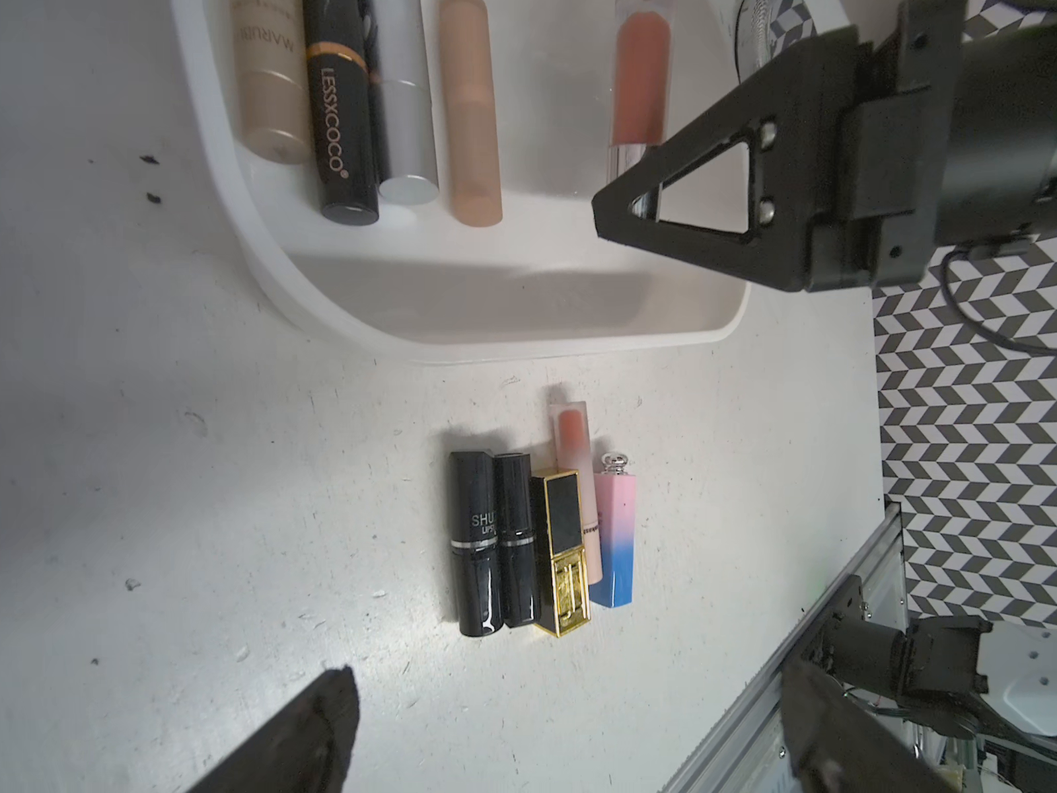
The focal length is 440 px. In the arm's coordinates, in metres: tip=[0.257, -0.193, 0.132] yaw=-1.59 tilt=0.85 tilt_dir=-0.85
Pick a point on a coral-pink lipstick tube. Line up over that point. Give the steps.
Coral-pink lipstick tube: pixel (639, 96)
Where the gripper would land: (365, 569)
Offset right in the picture ≈ 0.068 m
Offset up in the picture ≈ 0.173 m
Picture right, in the arm's axes = (cos(yaw), sin(yaw)) = (cos(-1.59), sin(-1.59)) = (-0.019, -1.000)
Picture up, in the arm's axes = (-sin(yaw), cos(yaw)) = (1.000, -0.019)
Move = offset right × picture right + offset up × picture up = 0.068 × (-0.019, -1.000) + 0.173 × (1.000, -0.019) = (0.172, -0.071) m
New position = tip + move = (0.257, -0.193) + (0.172, -0.071) = (0.429, -0.264) m
Length of the move = √(0.172² + (-0.071)²) = 0.186 m
Lined up before the move (within 0.02 m)? 0.186 ≥ 0.02, so no
